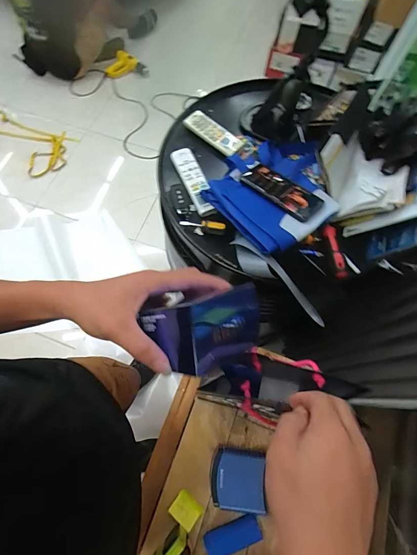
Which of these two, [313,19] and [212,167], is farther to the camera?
[313,19]

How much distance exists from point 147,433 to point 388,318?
101.1 centimetres

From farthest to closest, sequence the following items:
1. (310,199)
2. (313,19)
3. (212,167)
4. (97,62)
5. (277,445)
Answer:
(97,62) > (313,19) > (212,167) > (310,199) > (277,445)

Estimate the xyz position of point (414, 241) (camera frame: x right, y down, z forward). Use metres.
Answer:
(0.362, -0.065, 0.559)

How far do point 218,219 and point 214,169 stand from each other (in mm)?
148

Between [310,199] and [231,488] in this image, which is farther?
[310,199]

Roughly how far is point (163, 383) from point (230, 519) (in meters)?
0.783

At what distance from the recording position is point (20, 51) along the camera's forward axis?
2.049 m

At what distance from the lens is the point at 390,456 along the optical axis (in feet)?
2.606

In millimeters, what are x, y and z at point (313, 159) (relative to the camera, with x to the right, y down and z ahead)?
(219, -250, 652)

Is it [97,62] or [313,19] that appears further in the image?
[97,62]

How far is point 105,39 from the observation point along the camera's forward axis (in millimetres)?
1811

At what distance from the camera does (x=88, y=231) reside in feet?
5.582

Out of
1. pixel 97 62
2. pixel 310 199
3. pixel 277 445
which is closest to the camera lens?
pixel 277 445

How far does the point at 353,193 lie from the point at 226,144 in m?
0.301

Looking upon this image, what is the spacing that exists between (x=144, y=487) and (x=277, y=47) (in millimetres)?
2229

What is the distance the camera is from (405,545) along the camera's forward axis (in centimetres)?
93.9

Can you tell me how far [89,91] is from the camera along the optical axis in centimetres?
196.3

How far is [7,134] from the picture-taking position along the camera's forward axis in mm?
1935

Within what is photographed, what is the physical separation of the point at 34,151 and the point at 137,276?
6.715ft

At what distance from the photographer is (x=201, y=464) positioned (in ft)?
2.014

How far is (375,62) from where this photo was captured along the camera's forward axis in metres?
1.787

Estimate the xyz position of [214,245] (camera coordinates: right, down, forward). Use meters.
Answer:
(0.012, -0.068, 0.646)
